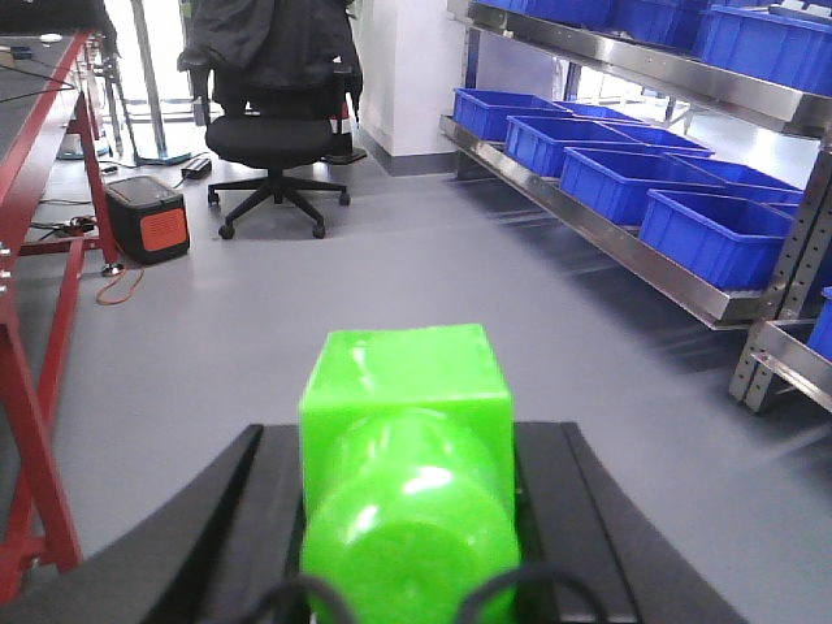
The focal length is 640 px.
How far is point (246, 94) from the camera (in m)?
2.750
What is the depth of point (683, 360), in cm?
207.7
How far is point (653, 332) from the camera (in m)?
2.211
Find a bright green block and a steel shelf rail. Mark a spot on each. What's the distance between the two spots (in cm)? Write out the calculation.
Bright green block: at (404, 416), depth ≈ 9.3 cm
Steel shelf rail: at (624, 252), depth ≈ 200.3 cm
Offset across the image ≈ 71.3 cm
Depth offset = 200.3 - 9.3 = 191.0 cm
Distance = sqrt(offset across the image^2 + depth offset^2) = sqrt(71.3^2 + 191.0^2) = 203.9 cm
